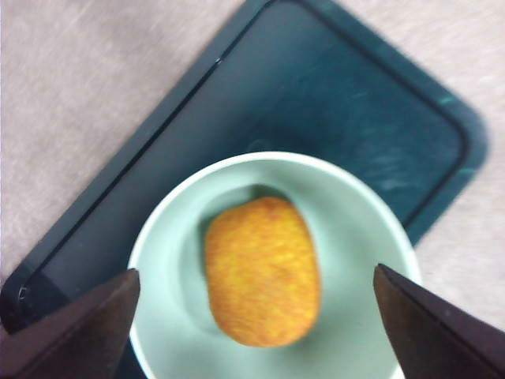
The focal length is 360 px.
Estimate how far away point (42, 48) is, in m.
0.231
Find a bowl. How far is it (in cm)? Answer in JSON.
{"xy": [355, 237], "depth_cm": 17.3}
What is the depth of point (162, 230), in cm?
16.7
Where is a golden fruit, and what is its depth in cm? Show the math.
Location: (262, 272)
Edges: (251, 200), (273, 346)
Span in pixels = sqrt((273 - 251)**2 + (346 - 200)**2) = 148 px
Actual span ~ 6.8 cm
Distance from the camera = focal length * actual span / span in pixels = 360 * 6.8 / 148 = 16.5 cm
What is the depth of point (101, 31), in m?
0.229
